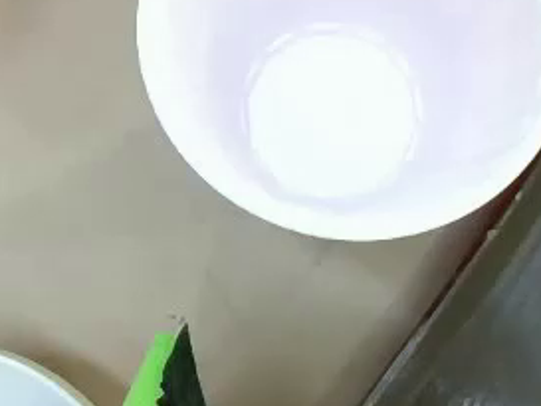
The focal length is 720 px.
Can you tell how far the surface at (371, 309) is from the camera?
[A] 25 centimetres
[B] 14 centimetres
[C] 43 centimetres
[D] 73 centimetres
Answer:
A
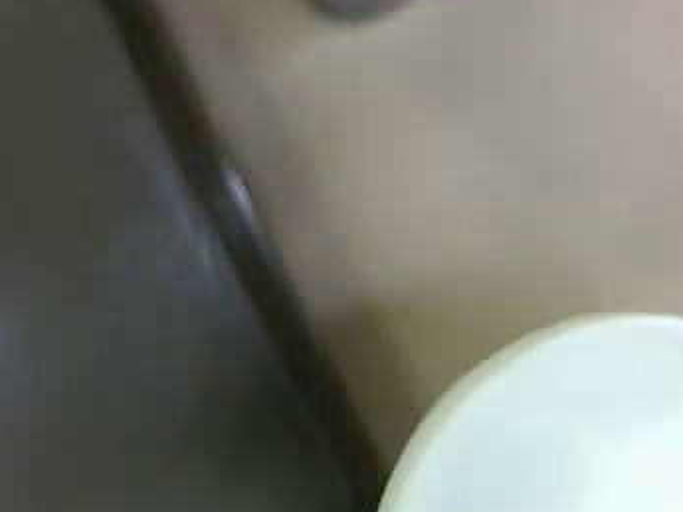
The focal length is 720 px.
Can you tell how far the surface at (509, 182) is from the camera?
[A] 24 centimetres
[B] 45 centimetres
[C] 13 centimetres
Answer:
A
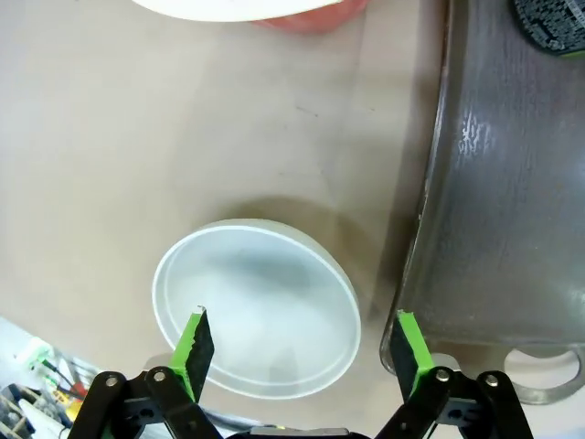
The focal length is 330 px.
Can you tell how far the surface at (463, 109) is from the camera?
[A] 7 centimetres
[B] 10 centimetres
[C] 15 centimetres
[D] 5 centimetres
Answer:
C
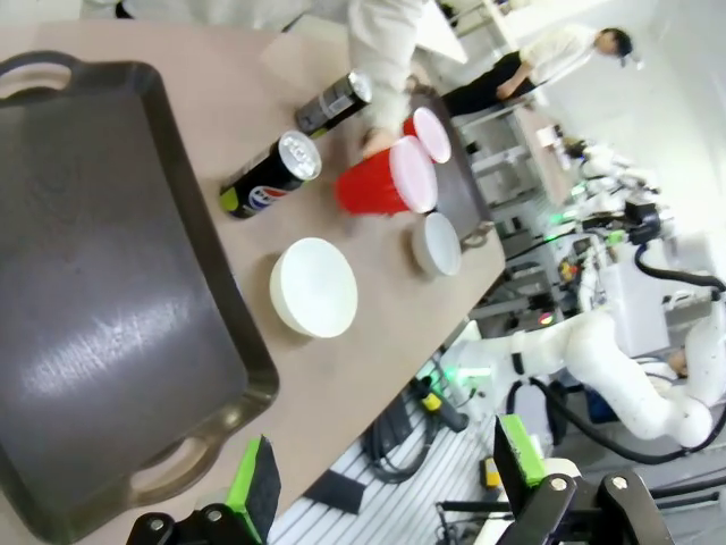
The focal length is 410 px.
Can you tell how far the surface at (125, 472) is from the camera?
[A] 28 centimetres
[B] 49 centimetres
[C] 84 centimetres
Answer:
A
